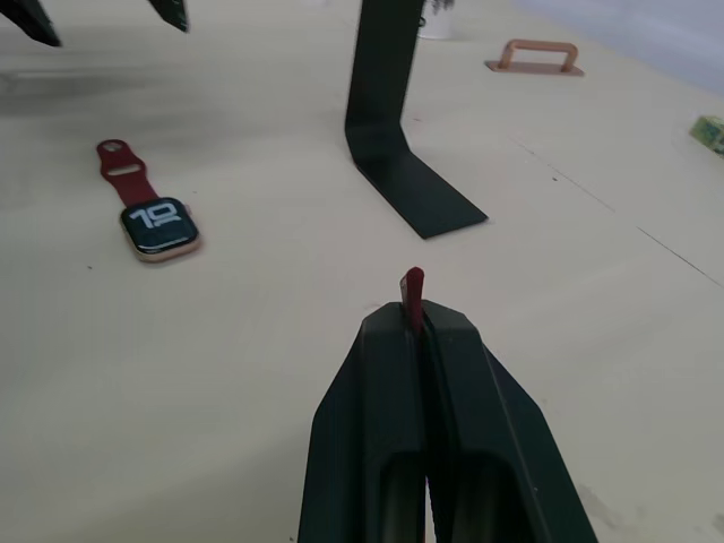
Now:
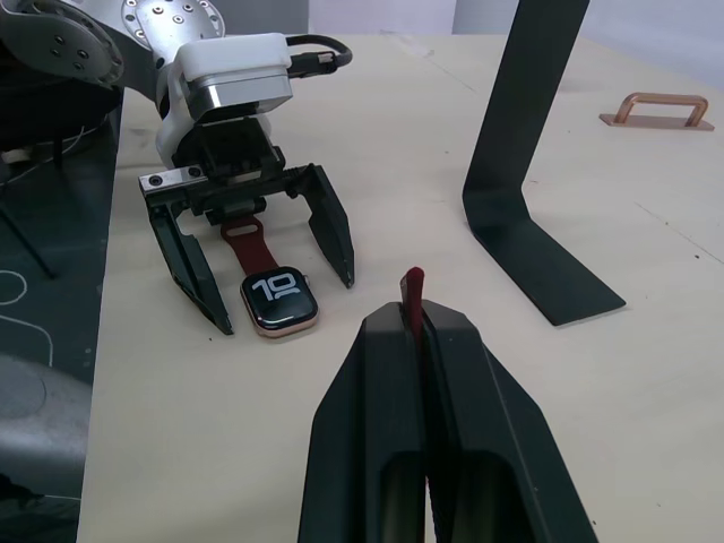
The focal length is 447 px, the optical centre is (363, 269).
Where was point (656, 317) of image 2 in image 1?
[514, 229]
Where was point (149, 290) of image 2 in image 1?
[21, 226]
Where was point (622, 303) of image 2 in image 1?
[485, 218]
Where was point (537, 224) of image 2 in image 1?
[417, 156]
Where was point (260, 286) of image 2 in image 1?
[139, 216]
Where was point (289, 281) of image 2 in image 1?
[169, 210]
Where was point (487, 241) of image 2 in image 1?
[368, 171]
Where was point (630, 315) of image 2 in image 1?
[491, 228]
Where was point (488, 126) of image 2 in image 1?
[359, 58]
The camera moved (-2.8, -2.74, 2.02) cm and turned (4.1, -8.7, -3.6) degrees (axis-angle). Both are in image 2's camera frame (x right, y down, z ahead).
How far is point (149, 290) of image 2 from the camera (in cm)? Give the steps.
Match in image 1: (21, 226)
Lens distortion: small
With the camera's turn undone = (21, 226) rotated by (-4.1, 8.7, 3.6) degrees = (122, 243)
Parallax in y = 243 - 290 = -47 px
Pixels from centre = 243 - 269 = -26 px
Depth = (focal length * move down - pixels from centre * move ahead) / parallax = (447 * (-2.74) - (-26) * 2.02) / (-47) = (-1224.78 - (-52.52)) / (-47) = -1172.26 / (-47) = 24.9 cm
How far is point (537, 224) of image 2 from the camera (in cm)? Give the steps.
Match in image 1: (417, 156)
Lens distortion: small
With the camera's turn undone = (417, 156) rotated by (-4.1, 8.7, 3.6) degrees = (492, 192)
Parallax in x = 492 - 537 = -45 px
Pixels from centre = 492 - 363 = 129 px
Depth = (focal length * move right - pixels from centre * move ahead) / parallax = (447 * (-2.8) - 129 * 2.02) / (-45) = (-1251.6 - 260.58) / (-45) = -1512.18 / (-45) = 33.6 cm
